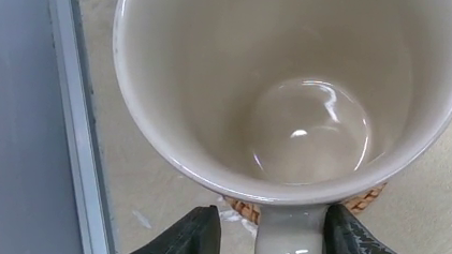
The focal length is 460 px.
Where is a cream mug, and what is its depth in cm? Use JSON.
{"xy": [295, 16], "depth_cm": 16.9}
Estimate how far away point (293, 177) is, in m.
0.203
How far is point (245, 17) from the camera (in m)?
0.163
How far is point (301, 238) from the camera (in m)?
0.123
